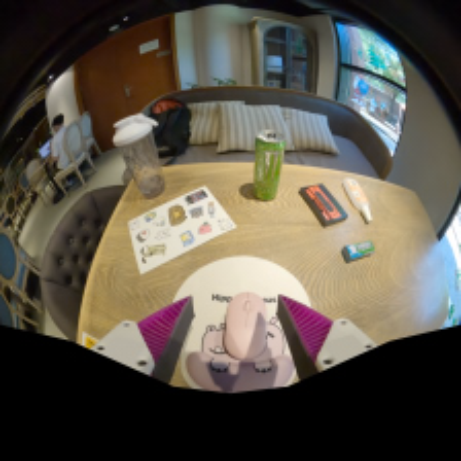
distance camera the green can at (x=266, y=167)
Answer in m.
0.333 m
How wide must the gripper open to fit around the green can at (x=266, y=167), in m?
0.049 m
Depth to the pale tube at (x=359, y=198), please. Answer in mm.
378 mm
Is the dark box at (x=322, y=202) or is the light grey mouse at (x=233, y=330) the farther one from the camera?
the dark box
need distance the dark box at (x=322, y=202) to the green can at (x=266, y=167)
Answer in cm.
16.0 cm
